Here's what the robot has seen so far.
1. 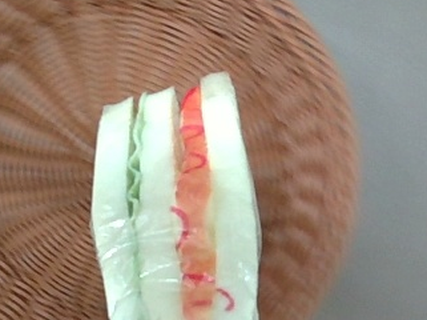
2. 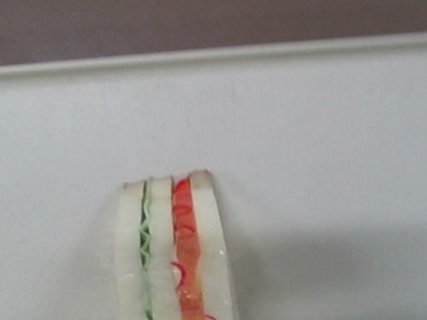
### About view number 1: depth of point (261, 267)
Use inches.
Roughly 13.8 in.

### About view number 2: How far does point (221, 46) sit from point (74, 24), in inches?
Roughly 3.0 in.

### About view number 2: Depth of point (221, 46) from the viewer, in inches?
Roughly 11.0 in from the viewpoint.

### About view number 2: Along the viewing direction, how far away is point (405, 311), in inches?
About 11.0 in from the camera.

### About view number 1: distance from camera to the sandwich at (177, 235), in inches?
5.9 in from the camera.

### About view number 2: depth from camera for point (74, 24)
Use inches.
Around 10.8 in.

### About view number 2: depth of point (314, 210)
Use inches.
The camera is 11.0 in from point (314, 210).

